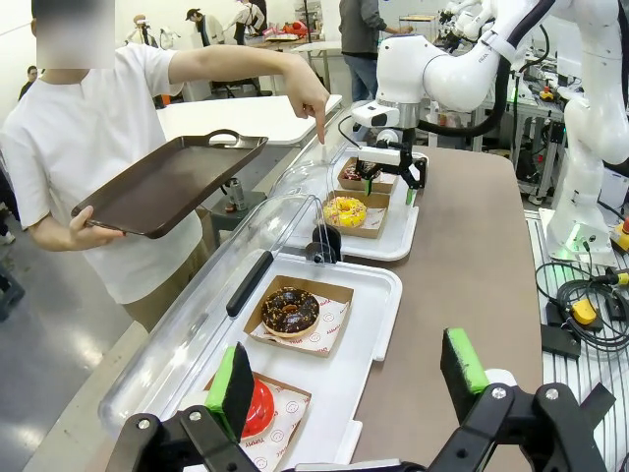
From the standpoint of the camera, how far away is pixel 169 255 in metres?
0.776

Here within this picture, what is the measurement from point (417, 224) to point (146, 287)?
623mm

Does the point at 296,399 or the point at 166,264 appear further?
the point at 166,264

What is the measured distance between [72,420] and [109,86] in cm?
152.8

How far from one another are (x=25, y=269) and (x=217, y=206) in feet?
6.258

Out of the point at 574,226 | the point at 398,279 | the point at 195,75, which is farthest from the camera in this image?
the point at 574,226

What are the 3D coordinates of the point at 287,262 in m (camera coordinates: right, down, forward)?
(-0.049, 0.039, 0.666)

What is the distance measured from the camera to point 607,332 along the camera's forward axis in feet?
1.948

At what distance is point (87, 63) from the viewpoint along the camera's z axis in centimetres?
44.2

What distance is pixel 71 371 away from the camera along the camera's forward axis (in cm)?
148.3

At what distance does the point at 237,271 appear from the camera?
41.8 cm

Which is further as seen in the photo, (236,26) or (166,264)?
(236,26)

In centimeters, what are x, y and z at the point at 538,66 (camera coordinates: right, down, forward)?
(184.4, -143.8, 227.1)

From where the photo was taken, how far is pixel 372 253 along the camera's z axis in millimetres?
649

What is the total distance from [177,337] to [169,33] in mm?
4327

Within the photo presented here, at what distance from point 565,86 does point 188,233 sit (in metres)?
2.431

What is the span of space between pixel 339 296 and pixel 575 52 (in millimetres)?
2313

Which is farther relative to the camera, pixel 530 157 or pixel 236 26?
pixel 236 26

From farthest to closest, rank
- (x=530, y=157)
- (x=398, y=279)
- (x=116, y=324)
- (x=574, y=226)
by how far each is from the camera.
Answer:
1. (x=530, y=157)
2. (x=116, y=324)
3. (x=574, y=226)
4. (x=398, y=279)

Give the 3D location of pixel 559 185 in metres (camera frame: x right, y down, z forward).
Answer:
(1.584, -0.360, 1.898)

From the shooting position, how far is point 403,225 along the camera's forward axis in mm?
735

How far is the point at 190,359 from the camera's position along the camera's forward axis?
34.5cm

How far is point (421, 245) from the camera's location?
693 millimetres
